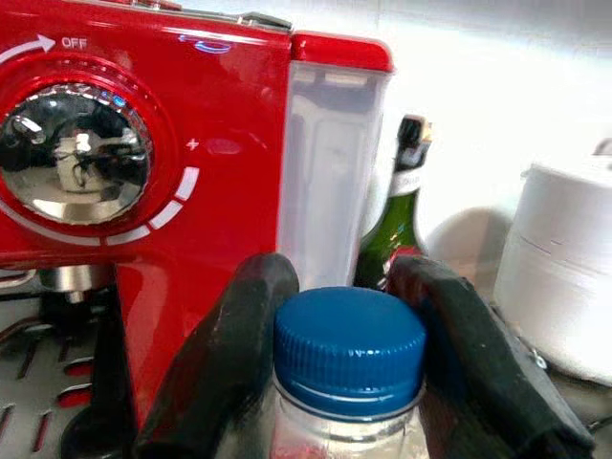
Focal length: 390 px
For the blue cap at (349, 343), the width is 27 millimetres.
